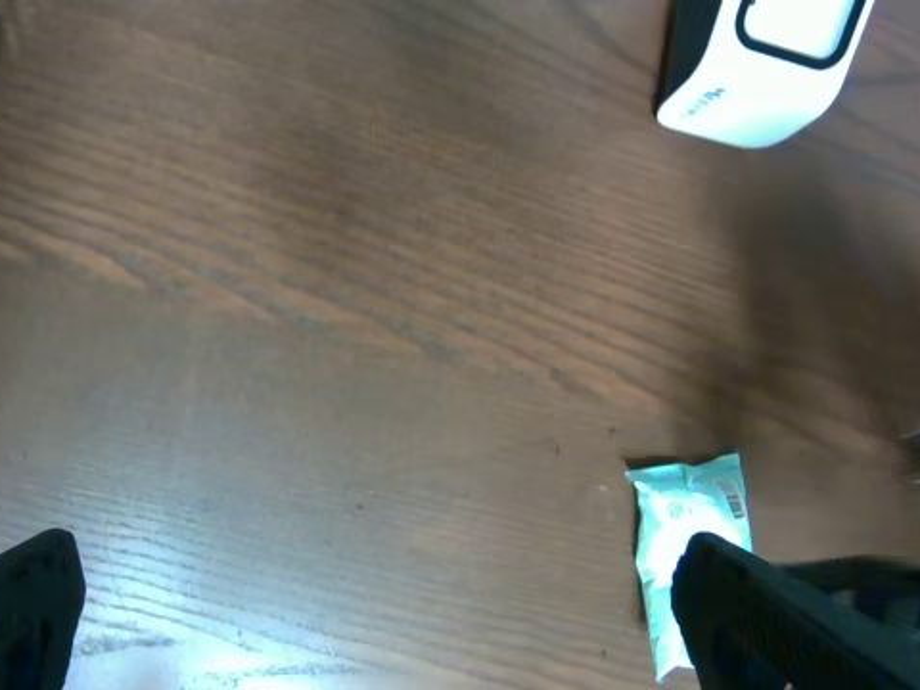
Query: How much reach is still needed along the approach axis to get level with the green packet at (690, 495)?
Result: Looks like 24.1 cm.
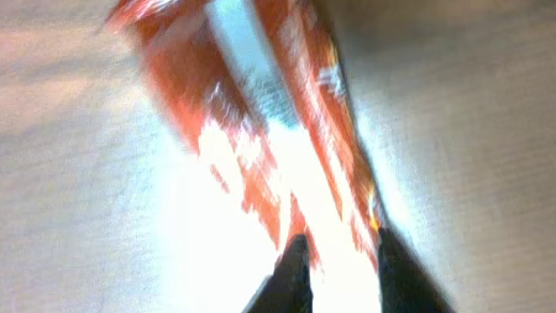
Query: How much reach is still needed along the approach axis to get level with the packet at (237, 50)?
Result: Looks like 2.7 cm.
